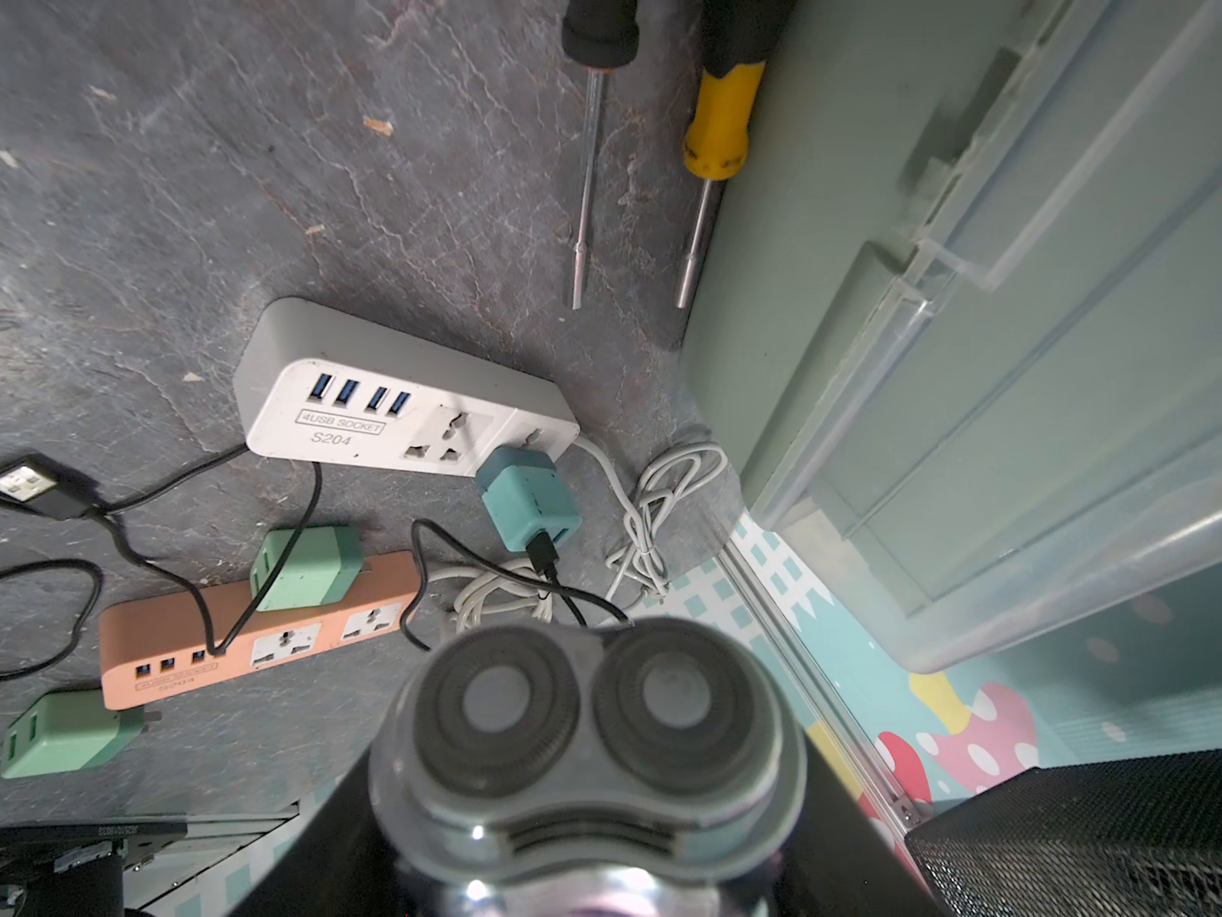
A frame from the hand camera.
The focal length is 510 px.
(1) how wide the teal adapter at (528,499) is?
Solution: 42 mm
(2) What distance is the teal adapter at (528,499) from the camera at?
Solution: 249 mm
(3) If I drew a straight line from the teal adapter at (528,499) to the white power strip at (401,396), how long would it be?
Solution: 76 mm
